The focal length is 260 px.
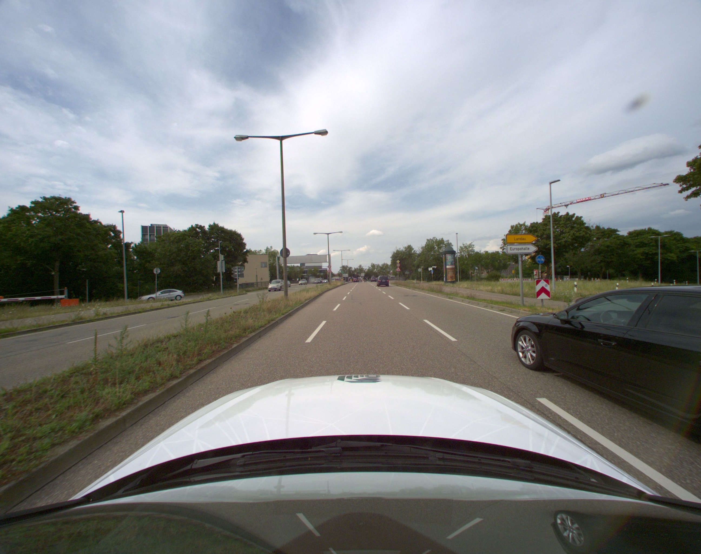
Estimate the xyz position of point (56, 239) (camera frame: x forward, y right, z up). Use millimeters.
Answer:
(25940, -29573, 3495)

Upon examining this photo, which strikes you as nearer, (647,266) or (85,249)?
(85,249)

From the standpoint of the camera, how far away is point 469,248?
61600 millimetres

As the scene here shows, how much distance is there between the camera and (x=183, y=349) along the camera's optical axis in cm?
487

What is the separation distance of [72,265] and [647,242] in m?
122

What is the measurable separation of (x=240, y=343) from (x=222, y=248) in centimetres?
4963

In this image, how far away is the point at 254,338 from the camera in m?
6.51

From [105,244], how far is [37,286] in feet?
26.5

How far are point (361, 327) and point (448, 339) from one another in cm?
271

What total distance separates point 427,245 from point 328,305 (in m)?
51.9

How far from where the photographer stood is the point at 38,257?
26.3m

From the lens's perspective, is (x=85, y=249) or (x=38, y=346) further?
(x=85, y=249)

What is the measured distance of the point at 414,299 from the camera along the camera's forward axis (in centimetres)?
1758

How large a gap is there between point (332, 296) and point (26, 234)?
1252 inches

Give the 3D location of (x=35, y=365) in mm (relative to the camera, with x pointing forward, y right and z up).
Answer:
(5343, -6528, -1811)

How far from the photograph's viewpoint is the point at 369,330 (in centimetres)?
736

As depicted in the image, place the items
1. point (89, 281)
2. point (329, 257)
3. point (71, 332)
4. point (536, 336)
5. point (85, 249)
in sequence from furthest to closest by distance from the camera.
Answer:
point (329, 257)
point (89, 281)
point (85, 249)
point (71, 332)
point (536, 336)

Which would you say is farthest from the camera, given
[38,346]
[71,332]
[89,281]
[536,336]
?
[89,281]

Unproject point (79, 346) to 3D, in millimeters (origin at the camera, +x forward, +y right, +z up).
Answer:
(7024, -7391, -1868)

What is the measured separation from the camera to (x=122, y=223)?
76.4 feet

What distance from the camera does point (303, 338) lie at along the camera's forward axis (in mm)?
6576

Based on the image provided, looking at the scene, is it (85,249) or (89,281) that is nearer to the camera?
(85,249)

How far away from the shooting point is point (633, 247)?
240 feet
